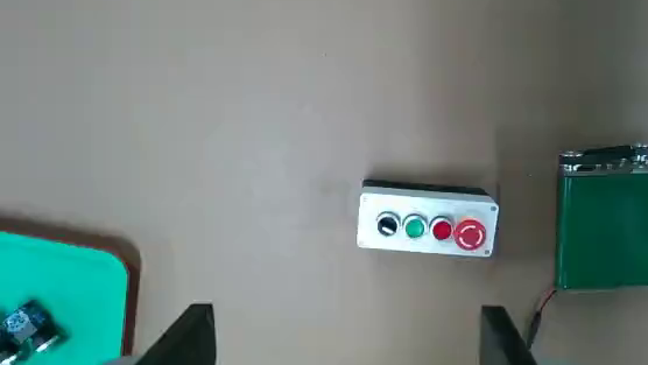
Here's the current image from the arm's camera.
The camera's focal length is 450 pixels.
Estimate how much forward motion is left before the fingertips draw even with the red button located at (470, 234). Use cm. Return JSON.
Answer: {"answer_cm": 38.1}
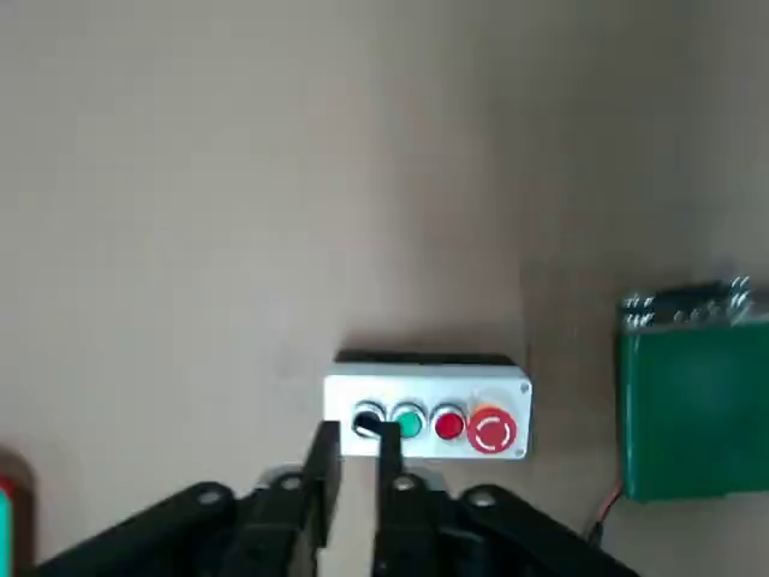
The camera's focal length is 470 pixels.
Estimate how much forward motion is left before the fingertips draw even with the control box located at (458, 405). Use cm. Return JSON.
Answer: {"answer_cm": 22.0}
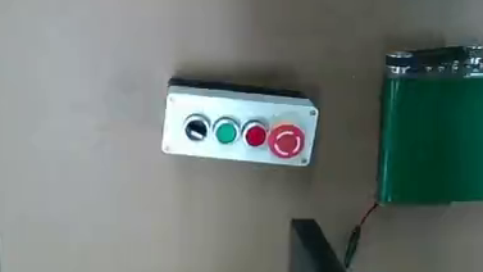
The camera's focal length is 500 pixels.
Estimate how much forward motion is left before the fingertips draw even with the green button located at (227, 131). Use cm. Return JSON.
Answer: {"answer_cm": 38.7}
